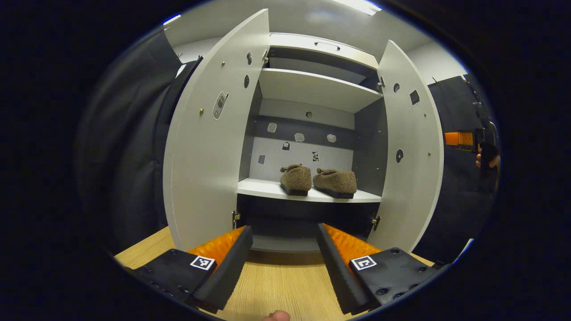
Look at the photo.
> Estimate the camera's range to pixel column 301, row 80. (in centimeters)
Maybe 46.4cm.
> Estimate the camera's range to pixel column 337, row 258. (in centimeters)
Maybe 7.5cm.
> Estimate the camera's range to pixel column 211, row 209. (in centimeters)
Maybe 22.1cm.
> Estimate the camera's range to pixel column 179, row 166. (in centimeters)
Maybe 12.7cm.
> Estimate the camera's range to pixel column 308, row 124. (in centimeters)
Maybe 65.9cm.
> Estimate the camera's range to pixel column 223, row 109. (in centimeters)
Maybe 21.8cm.
